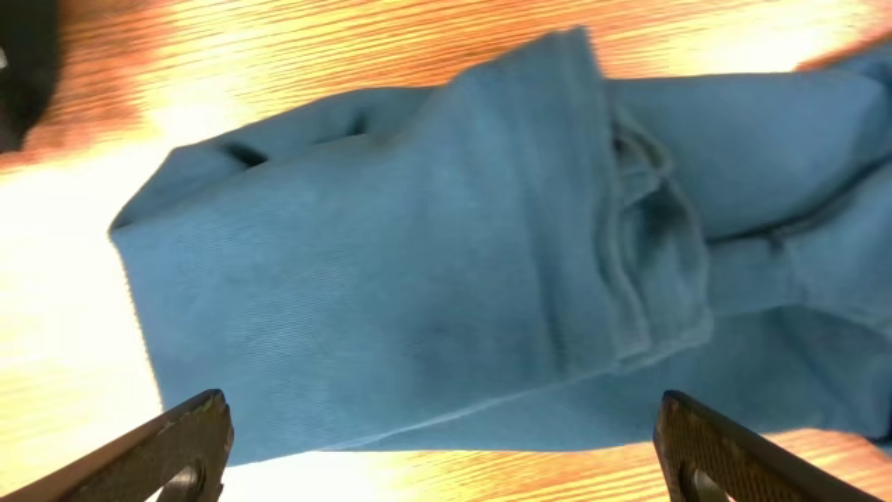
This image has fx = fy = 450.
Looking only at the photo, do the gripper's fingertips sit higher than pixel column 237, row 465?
Yes.

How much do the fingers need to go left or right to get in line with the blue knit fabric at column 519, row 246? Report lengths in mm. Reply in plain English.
Should be 29 millimetres right.

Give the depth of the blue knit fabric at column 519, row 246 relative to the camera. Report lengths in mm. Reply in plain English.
I'd say 178 millimetres.

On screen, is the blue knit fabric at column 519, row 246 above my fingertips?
Yes.

